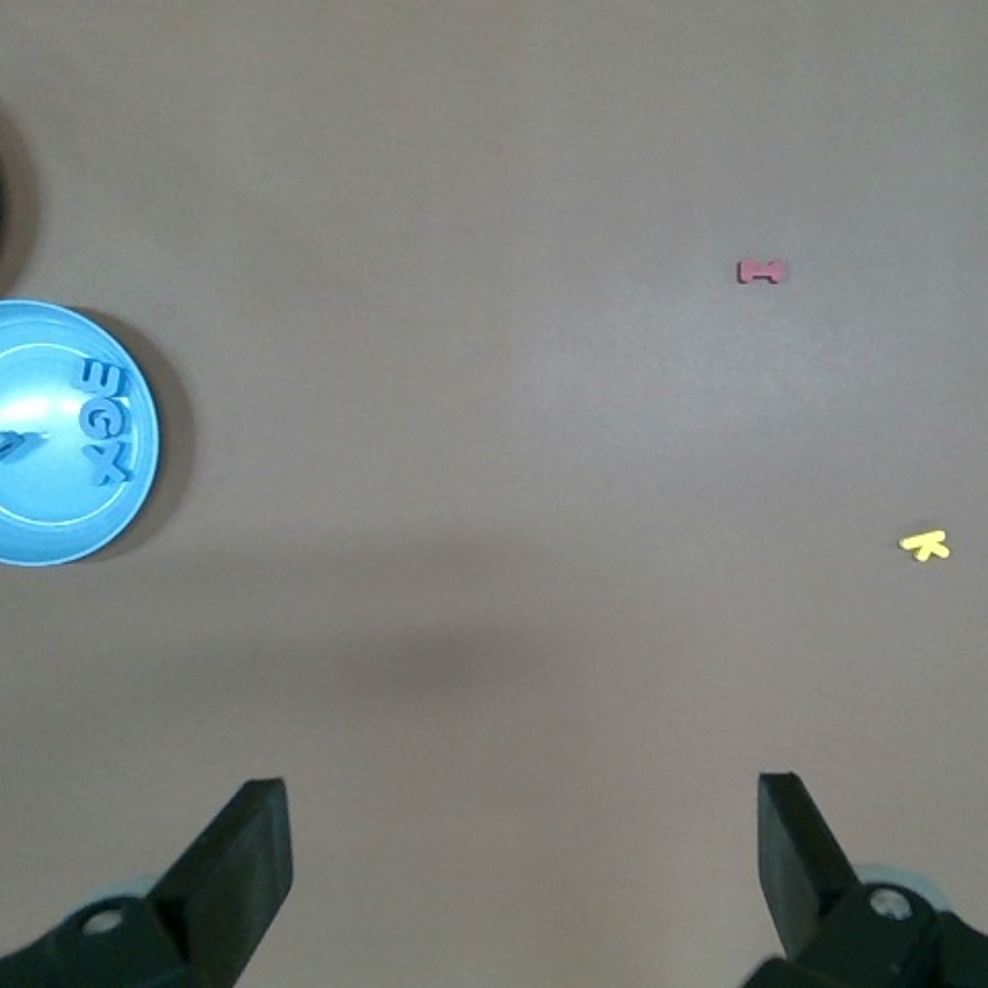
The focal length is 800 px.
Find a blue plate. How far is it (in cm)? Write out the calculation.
Location: (36, 420)
Edges: (37, 301), (37, 565)
Size in the image = 565 - 301 = 264 px
Physical size: about 19.7 cm
Depth = focal length * physical size / size in the image = 800 * 19.7 / 264 = 59.7 cm
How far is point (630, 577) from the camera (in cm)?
62.3
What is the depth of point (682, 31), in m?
0.586
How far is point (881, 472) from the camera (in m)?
0.614
